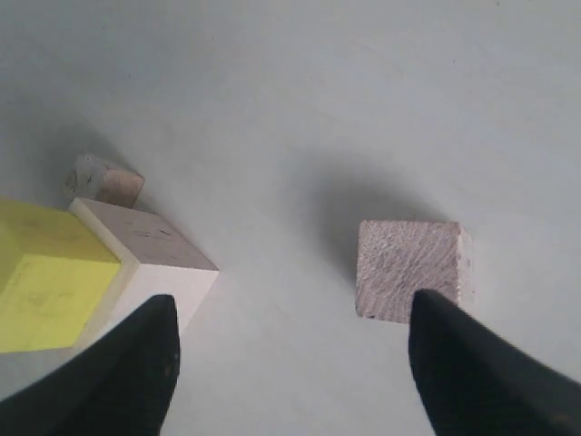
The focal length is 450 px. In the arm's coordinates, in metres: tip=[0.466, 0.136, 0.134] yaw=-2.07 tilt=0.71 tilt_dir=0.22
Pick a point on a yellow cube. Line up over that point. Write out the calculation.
Yellow cube: pixel (57, 270)
Spot straight below the gripper: (400, 302)
Gap right in the image ≈ -0.161 m
Gap up in the image ≈ 0.013 m
Image right, in the arm's axes = (cos(yaw), sin(yaw)) = (cos(-2.07), sin(-2.07)) = (-0.479, -0.878)
Image up, in the arm's axes = (-sin(yaw), cos(yaw)) = (0.878, -0.479)
Move = gap right * image right + gap up * image up = -0.161 * (-0.479, -0.878) + 0.013 * (0.878, -0.479) = (0.089, 0.135) m
Target = tip + move = (0.466, 0.136) + (0.089, 0.135) = (0.555, 0.271) m
Distance to move = sqrt(0.089^2 + 0.135^2) = 0.162 m
Already lined up (within 0.02 m)? 0.162 >= 0.02, so no
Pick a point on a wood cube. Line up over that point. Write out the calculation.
Wood cube: pixel (406, 258)
Spot straight below the gripper: (400, 302)
Gap right in the image ≈ 0.003 m
Gap up in the image ≈ 0.021 m
Image right, in the arm's axes = (cos(yaw), sin(yaw)) = (cos(-2.07), sin(-2.07)) = (-0.479, -0.878)
Image up, in the arm's axes = (-sin(yaw), cos(yaw)) = (0.878, -0.479)
Move = gap right * image right + gap up * image up = 0.003 * (-0.479, -0.878) + 0.021 * (0.878, -0.479) = (0.017, -0.013) m
Target = tip + move = (0.466, 0.136) + (0.017, -0.013) = (0.483, 0.123) m
Distance to move = sqrt(0.017^2 + (-0.013)^2) = 0.021 m
Already lined up (within 0.02 m)? 0.021 >= 0.02, so no
